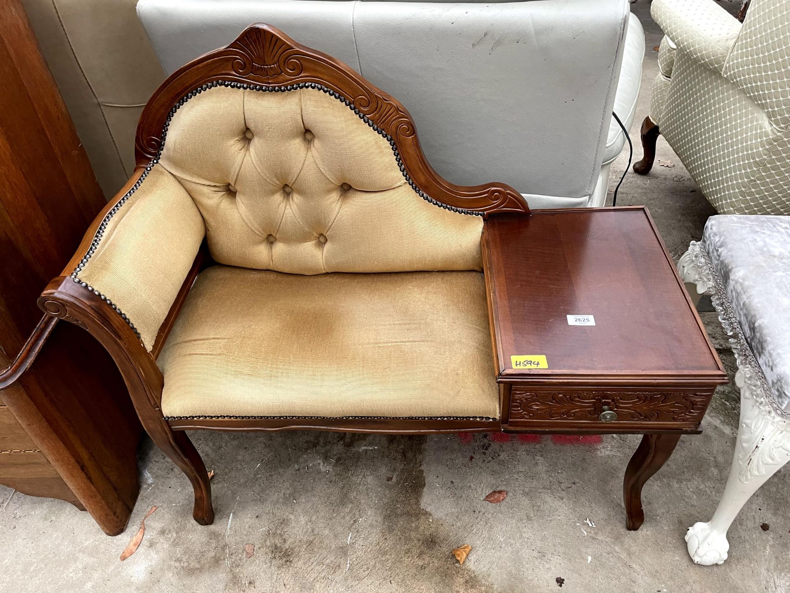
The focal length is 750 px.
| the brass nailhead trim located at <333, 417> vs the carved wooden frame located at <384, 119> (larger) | The carved wooden frame |
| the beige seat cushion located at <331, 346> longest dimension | 0.5m |
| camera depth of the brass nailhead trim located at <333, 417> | 1.2m |
